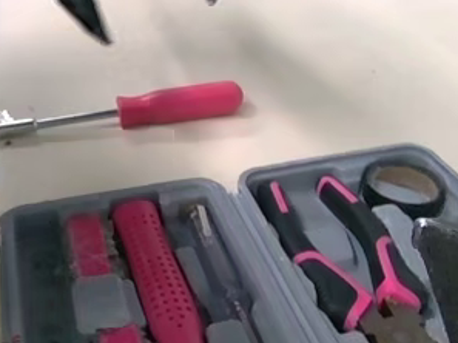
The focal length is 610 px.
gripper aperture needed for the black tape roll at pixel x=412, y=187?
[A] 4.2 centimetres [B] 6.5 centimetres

A

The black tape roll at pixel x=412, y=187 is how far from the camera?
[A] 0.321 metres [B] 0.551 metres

A

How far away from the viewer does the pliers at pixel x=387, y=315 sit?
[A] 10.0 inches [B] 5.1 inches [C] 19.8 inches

A

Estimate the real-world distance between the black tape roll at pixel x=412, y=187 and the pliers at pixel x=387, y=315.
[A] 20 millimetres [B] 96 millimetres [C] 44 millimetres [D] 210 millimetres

B

